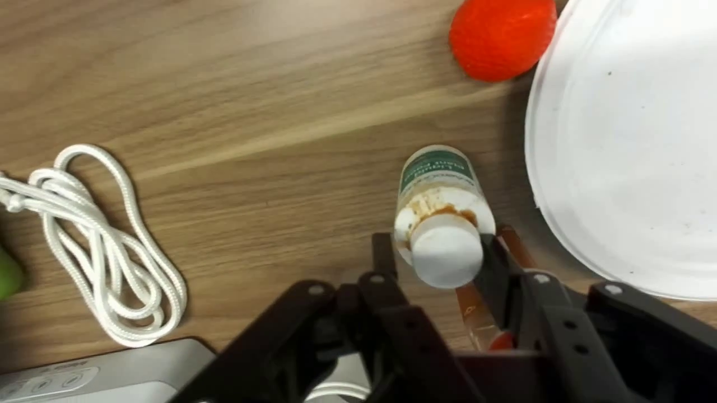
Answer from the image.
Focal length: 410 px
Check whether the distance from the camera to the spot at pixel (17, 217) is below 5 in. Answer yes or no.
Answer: No.
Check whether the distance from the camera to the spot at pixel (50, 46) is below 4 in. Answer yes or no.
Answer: No.
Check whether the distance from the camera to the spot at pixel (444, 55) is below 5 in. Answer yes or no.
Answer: No.
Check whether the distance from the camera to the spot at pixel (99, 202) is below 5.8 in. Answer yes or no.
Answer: No.
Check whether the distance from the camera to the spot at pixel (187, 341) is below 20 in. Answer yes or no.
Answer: Yes.
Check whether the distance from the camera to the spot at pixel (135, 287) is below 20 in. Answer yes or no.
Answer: Yes.
